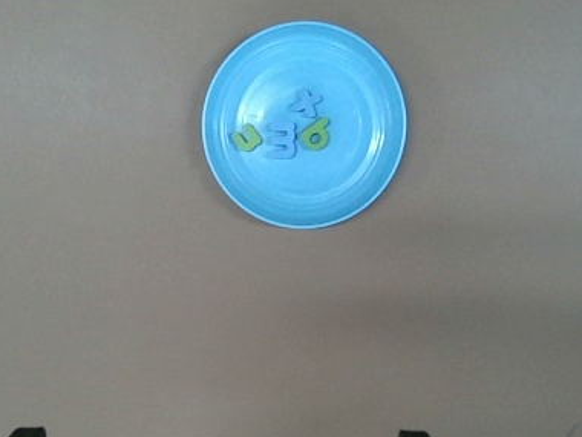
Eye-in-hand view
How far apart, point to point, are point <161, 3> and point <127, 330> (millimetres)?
340 mm
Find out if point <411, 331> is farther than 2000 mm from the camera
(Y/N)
N
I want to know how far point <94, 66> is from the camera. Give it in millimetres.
595 mm
